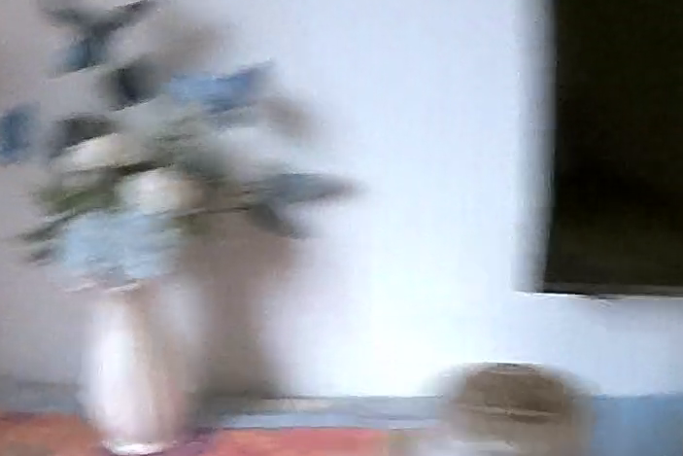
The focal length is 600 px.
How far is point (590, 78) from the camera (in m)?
0.421
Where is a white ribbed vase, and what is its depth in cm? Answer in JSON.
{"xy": [131, 377], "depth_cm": 52.3}
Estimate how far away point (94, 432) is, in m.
0.573
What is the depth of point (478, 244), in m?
0.573
